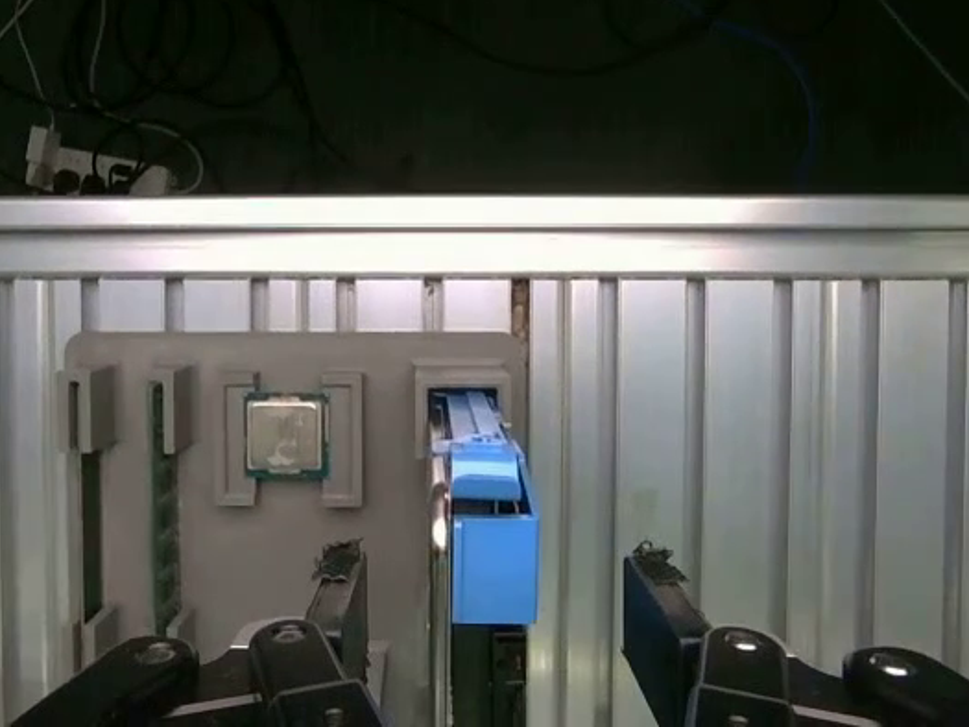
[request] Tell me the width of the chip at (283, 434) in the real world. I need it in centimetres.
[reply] I'd put it at 3.5 cm.
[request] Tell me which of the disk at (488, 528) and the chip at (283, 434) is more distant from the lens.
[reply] It would be the chip.
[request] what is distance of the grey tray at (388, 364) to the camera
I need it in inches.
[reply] It's 12.8 in away.
